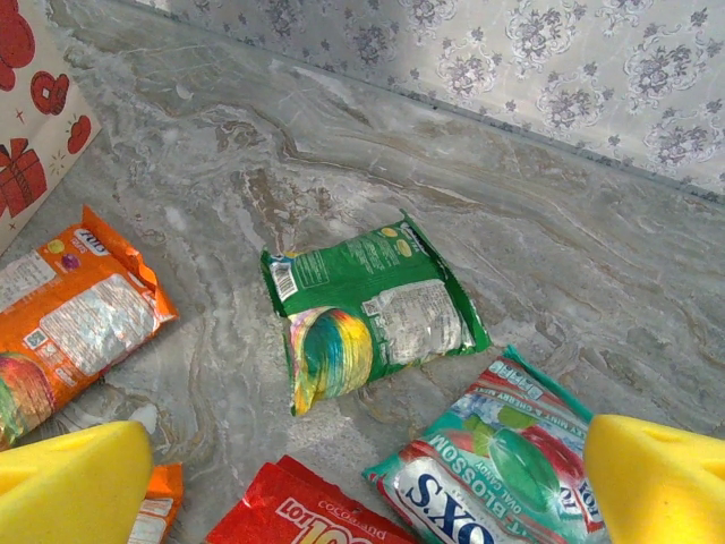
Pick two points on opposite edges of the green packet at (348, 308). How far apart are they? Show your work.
Actual span ≈ 13.9 cm
Opposite edges: (286, 331), (451, 272)
Apparent span = √((451 − 286)² + (331 − 272)²) = 175 px
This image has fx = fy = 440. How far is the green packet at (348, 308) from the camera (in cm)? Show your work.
Depth = focal length × actual span / apparent span = 440 × 13.9 / 175 = 34.9 cm
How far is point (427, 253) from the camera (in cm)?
36.8
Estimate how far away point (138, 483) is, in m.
0.090
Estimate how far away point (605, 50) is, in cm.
41.0
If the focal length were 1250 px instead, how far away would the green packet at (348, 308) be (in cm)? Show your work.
Depth = focal length × actual span / apparent span = 1250 × 13.9 / 175 = 99.3 cm
